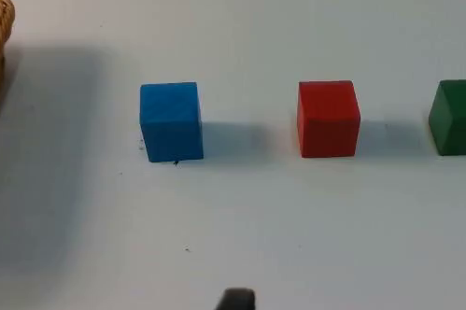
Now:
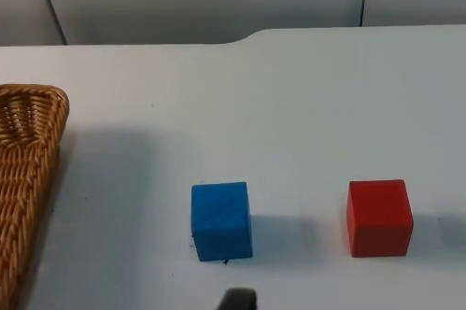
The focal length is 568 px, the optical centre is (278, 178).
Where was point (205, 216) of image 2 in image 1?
[154, 111]
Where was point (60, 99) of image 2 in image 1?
[5, 6]
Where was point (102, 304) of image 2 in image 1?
[48, 201]
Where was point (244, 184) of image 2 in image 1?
[194, 84]
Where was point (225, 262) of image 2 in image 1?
[175, 163]
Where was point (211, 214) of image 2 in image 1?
[160, 109]
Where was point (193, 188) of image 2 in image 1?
[142, 87]
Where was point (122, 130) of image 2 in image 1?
[70, 47]
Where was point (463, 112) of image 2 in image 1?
[411, 34]
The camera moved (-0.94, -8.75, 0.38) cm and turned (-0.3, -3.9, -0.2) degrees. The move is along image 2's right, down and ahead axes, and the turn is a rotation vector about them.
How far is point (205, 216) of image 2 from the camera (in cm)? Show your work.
In image 1: (154, 111)
Lens distortion: small
With the camera's turn undone = (154, 111) rotated by (0.3, 3.9, 0.2) degrees = (194, 108)
Parallax in y = 108 - 216 = -108 px
Pixels from centre = 108 - 178 = -70 px
Depth = (focal length * move down - pixels from centre * move ahead) / parallax = (568 * (-8.75) - (-70) * 0.38) / (-108) = (-4970 - (-26.6)) / (-108) = -4943.4 / (-108) = 45.8 cm
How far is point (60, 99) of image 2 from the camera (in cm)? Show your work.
In image 1: (5, 6)
Lens distortion: small
With the camera's turn undone = (5, 6) rotated by (0.3, 3.9, 0.2) degrees = (51, 7)
Parallax in y = 7 - 99 = -92 px
Pixels from centre = 7 - 178 = -171 px
Depth = (focal length * move down - pixels from centre * move ahead) / parallax = (568 * (-8.75) - (-171) * 0.38) / (-92) = (-4970 - (-64.98)) / (-92) = -4905.02 / (-92) = 53.3 cm
